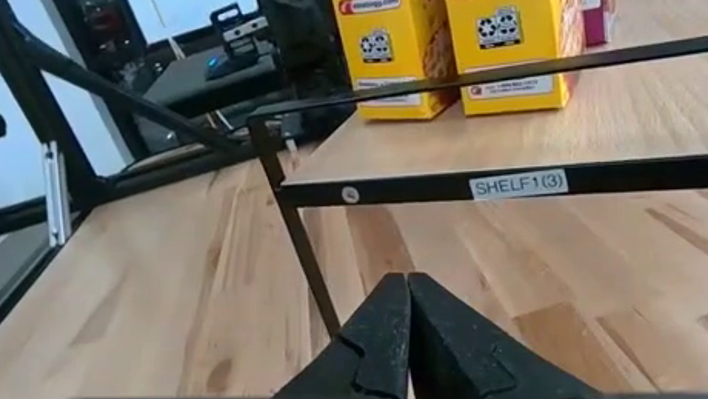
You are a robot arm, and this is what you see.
point <66, 316> z-depth - 19 in
point <176, 13> depth value - 122 in
camera range to point <522, 85> - 8 in
measured depth of point <359, 187> - 8 in
camera-to-point <641, 68> distance - 9 in
